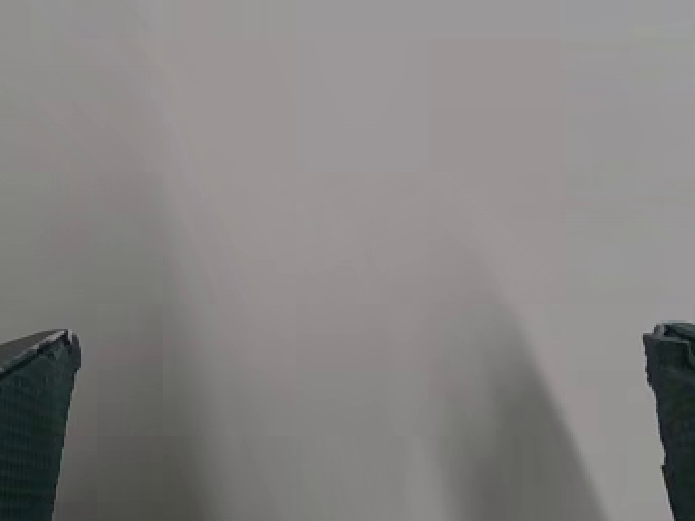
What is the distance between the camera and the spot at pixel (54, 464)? Approximately 8.9 cm
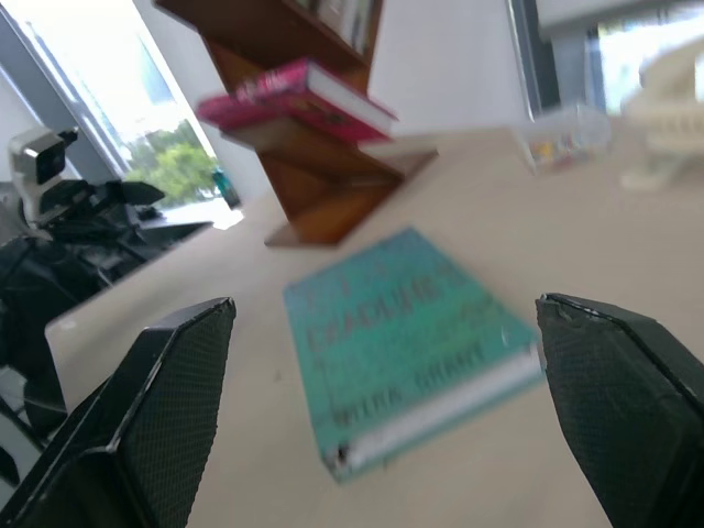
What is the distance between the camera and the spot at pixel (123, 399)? Approximately 6.2 cm
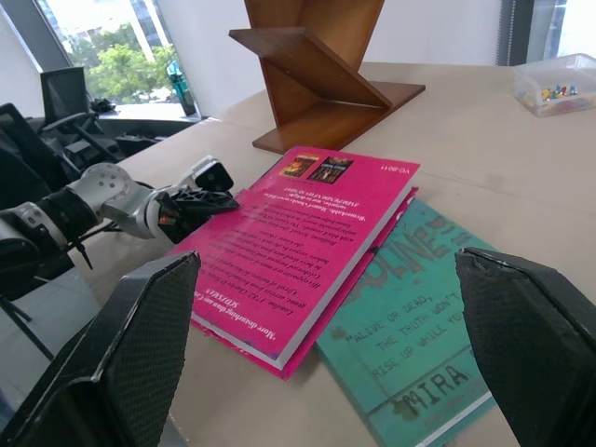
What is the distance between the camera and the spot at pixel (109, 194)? Approximately 43.5 cm
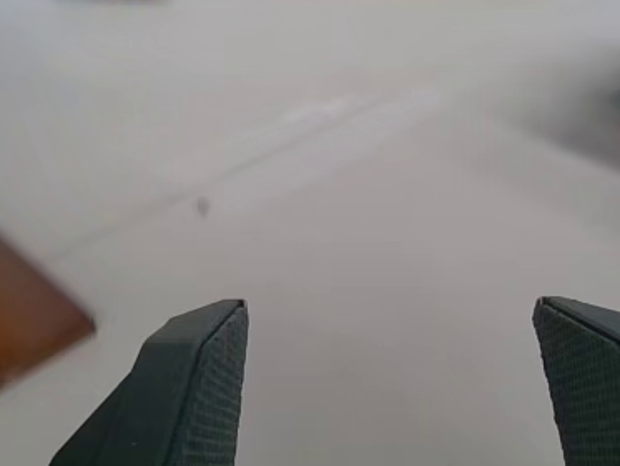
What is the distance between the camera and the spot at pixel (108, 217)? Approximately 26.1 cm
